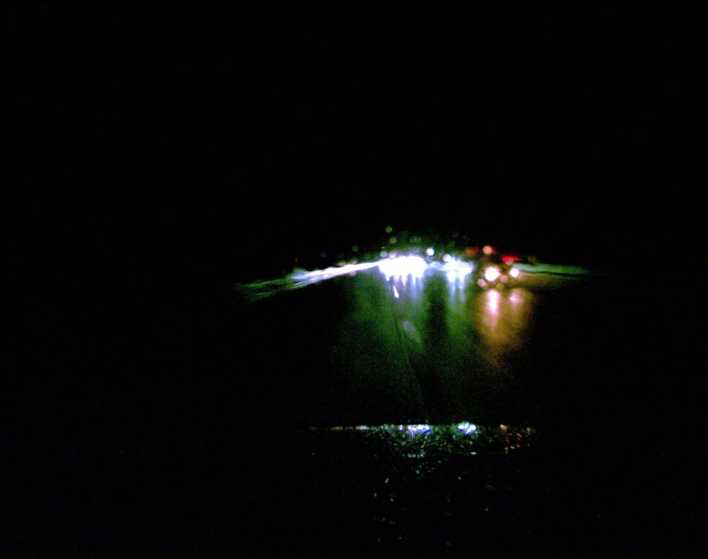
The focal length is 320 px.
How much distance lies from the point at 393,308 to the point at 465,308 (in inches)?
93.6

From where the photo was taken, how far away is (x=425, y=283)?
2121cm

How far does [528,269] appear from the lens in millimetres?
28048

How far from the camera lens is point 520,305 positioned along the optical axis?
10582mm

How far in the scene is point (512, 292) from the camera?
14730mm

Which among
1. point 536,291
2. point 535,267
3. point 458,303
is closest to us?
point 458,303

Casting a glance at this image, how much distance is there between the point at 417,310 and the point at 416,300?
2.41m

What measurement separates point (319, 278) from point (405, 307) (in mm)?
10959

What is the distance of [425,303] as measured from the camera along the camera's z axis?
12.1 meters

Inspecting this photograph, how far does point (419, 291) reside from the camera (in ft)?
53.9

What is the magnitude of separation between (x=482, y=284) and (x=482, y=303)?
820cm

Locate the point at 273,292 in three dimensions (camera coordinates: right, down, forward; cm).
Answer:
(-304, 47, 1232)

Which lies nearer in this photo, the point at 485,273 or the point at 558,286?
the point at 558,286

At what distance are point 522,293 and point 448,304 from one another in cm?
473

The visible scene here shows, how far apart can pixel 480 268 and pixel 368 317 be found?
503 inches

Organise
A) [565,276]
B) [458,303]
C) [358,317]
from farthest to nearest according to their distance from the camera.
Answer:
[565,276]
[458,303]
[358,317]

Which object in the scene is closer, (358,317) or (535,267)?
(358,317)

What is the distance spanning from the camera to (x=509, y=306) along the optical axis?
1044 cm

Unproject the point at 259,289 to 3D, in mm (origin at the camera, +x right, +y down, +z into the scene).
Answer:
(-3118, 340, 10835)

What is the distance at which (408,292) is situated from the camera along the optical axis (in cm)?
1580

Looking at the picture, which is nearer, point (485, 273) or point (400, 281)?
point (485, 273)

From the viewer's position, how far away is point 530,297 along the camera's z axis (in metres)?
12.5

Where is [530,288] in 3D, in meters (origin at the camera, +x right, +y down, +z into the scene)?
(9.08, 0.49, 15.74)
